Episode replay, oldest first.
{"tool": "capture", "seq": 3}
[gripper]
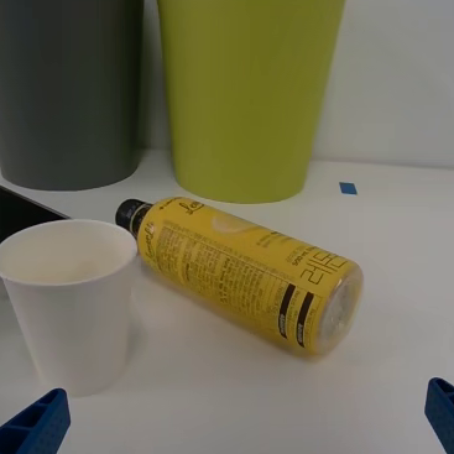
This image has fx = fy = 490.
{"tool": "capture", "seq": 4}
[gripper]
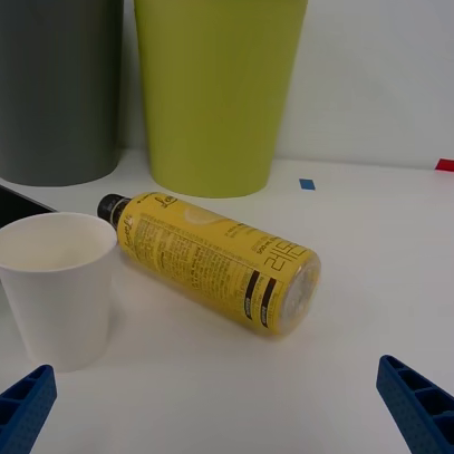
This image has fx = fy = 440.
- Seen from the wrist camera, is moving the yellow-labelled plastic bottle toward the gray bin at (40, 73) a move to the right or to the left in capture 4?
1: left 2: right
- 1
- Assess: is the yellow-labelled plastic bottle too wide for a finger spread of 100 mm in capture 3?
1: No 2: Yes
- 1
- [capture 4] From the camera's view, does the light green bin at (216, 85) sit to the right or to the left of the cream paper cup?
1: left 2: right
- 2
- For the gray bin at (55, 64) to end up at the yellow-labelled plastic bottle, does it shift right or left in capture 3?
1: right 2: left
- 1
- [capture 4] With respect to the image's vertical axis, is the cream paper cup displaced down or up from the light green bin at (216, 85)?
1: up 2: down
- 2
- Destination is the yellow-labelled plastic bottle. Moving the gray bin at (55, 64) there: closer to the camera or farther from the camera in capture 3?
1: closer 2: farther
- 1
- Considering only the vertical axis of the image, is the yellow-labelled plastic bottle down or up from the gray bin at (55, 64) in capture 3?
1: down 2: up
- 1
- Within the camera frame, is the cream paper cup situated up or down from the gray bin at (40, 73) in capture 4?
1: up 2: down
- 2
